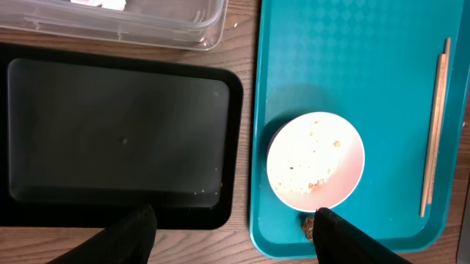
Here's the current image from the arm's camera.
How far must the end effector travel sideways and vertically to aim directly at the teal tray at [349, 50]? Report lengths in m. 0.151 right and 0.032 up
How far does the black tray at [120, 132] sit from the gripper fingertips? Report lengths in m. 0.238
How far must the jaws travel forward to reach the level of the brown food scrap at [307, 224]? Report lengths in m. 0.163
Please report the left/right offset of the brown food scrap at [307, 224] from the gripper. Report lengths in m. 0.097 right
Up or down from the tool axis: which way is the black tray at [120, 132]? down
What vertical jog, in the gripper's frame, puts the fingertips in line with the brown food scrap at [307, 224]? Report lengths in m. 0.179 down
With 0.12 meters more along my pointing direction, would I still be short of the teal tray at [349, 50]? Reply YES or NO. YES
